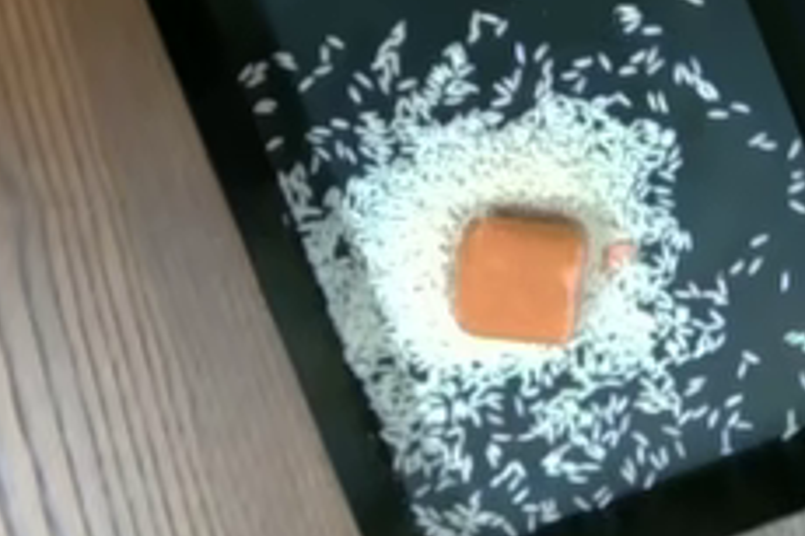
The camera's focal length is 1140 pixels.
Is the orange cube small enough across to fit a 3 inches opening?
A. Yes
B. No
A.
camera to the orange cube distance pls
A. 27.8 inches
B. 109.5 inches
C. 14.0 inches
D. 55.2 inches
C.
